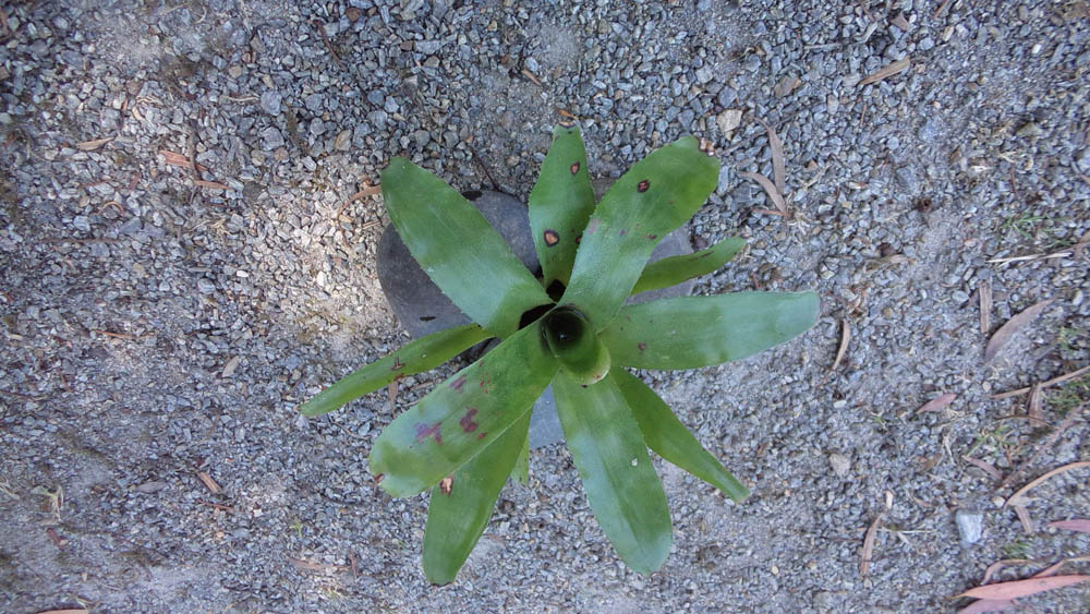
how far apart the rosette of leaves located at (562, 345) and the green leaf located at (707, 327)

13.5 cm

Which of the surface at (639, 485) and the surface at (608, 61) is at the front, depth-wise?

The surface at (639, 485)

How far from the camera would you say the rosette of leaves is?

70.2 cm

Answer this for the image: the surface at (167, 10) closer to the camera than the green leaf located at (707, 327)?

No

How far away from the viewer does the surface at (796, 83) sit?

105.0 cm

